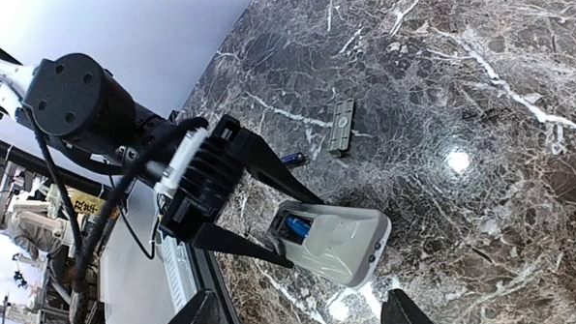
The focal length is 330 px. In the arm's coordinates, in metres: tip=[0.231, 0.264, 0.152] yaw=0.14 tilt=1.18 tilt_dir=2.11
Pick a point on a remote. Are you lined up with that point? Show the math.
Remote: pixel (333, 238)
Where the gripper would land if lowered vertically: (456, 304)
Gap right in the picture ~ -0.055 m
Gap up in the picture ~ 0.051 m
Picture right, in the arm's axes = (cos(yaw), sin(yaw)) = (cos(0.14), sin(0.14)) = (0.990, 0.140)
Picture up, in the arm's axes = (-sin(yaw), cos(yaw)) = (-0.140, 0.990)
Move = gap right * picture right + gap up * picture up = -0.055 * (0.990, 0.140) + 0.051 * (-0.140, 0.990) = (-0.062, 0.043) m
Goal = tip + move = (0.231, 0.264) + (-0.062, 0.043) = (0.169, 0.307) m
Distance to move = sqrt((-0.062)**2 + 0.043**2) = 0.075 m
Lined up (within 0.02 m)? 0.075 >= 0.02, so no
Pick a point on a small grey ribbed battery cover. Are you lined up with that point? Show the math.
Small grey ribbed battery cover: pixel (341, 126)
Where the gripper would land if lowered vertically: (456, 304)
Gap right in the picture ~ -0.083 m
Gap up in the picture ~ 0.180 m
Picture right, in the arm's axes = (cos(yaw), sin(yaw)) = (cos(0.14), sin(0.14)) = (0.990, 0.140)
Picture up, in the arm's axes = (-sin(yaw), cos(yaw)) = (-0.140, 0.990)
Move = gap right * picture right + gap up * picture up = -0.083 * (0.990, 0.140) + 0.180 * (-0.140, 0.990) = (-0.107, 0.167) m
Goal = tip + move = (0.231, 0.264) + (-0.107, 0.167) = (0.124, 0.431) m
Distance to move = sqrt((-0.107)**2 + 0.167**2) = 0.198 m
Lined up (within 0.02 m)? 0.198 >= 0.02, so no
